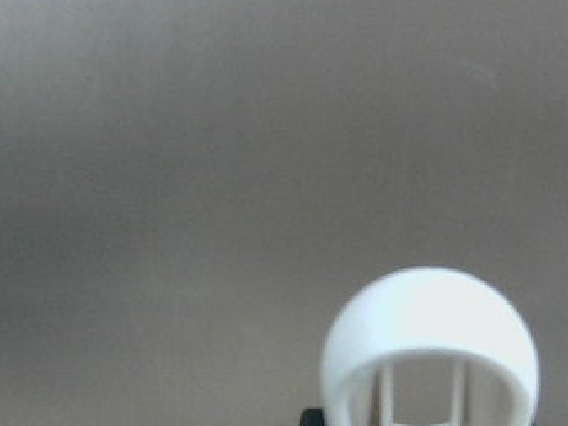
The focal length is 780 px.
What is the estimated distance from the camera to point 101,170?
0.274m

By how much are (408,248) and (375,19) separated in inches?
2.98

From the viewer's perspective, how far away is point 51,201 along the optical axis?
0.280 m

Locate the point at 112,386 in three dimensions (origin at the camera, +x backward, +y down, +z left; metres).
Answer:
(-0.294, 0.065, 0.064)

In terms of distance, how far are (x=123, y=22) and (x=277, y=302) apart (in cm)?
10.5

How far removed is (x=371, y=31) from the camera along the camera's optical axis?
0.249 meters

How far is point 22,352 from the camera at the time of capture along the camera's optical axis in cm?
29.5

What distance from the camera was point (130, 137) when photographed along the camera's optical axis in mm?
270

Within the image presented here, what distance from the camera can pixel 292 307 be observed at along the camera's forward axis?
0.276 m

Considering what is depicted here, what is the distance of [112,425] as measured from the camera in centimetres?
29.7

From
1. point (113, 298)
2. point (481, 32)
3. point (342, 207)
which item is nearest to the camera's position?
point (481, 32)

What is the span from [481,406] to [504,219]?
133 mm

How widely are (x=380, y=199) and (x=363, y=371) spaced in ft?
0.481

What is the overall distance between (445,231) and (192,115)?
0.093 m

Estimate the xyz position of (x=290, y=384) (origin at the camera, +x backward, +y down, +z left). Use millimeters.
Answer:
(-282, 63, -2)

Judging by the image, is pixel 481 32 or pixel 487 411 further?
pixel 481 32

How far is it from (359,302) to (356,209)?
0.140 m

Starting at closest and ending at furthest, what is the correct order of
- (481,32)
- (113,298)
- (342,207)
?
(481,32), (342,207), (113,298)

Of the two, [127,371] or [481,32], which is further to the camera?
[127,371]

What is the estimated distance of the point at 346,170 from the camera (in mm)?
262

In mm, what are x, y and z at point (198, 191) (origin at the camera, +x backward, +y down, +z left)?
(-271, -7, 29)

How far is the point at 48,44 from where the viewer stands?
0.267 meters

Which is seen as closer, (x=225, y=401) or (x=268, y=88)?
(x=268, y=88)
